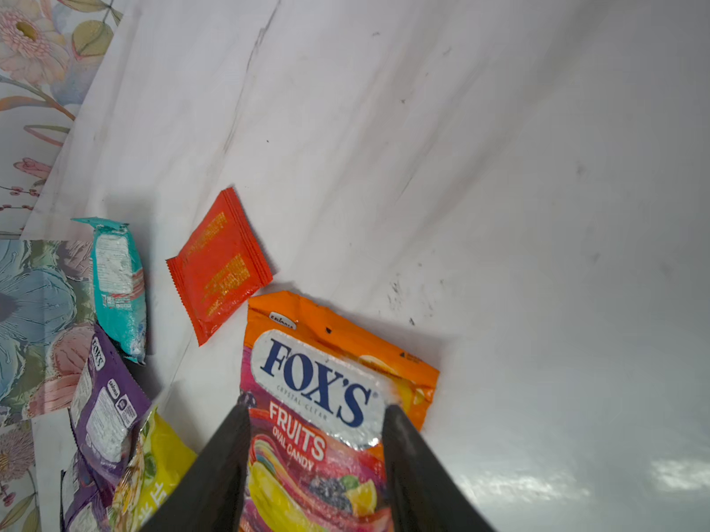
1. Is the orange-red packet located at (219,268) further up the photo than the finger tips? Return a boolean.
True
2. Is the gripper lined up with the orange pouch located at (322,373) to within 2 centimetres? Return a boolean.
False
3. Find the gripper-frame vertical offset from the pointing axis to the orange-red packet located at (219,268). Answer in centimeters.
down 2.9
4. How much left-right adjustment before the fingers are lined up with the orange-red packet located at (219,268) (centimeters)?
left 7.1
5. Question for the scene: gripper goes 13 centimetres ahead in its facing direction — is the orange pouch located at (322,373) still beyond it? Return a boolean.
False
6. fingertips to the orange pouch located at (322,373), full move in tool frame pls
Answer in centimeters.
right 0.7, down 4.7 and forward 6.1
